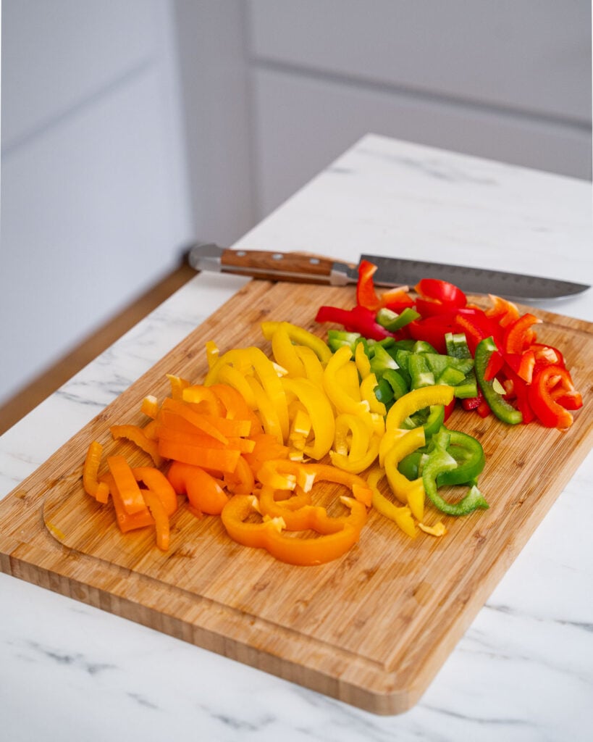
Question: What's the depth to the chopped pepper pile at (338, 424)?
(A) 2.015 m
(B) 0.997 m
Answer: (B) 0.997 m

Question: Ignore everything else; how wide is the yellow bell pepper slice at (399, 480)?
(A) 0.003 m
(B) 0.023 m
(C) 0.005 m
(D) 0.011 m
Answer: (B) 0.023 m

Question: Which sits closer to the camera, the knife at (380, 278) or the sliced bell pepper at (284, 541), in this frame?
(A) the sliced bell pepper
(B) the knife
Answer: (A) the sliced bell pepper

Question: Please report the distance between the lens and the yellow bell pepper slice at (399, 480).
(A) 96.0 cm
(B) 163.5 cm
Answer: (A) 96.0 cm

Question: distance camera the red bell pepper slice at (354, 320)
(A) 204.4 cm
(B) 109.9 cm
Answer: (B) 109.9 cm

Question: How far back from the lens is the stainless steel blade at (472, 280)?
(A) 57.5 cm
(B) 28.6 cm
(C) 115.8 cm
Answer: (C) 115.8 cm

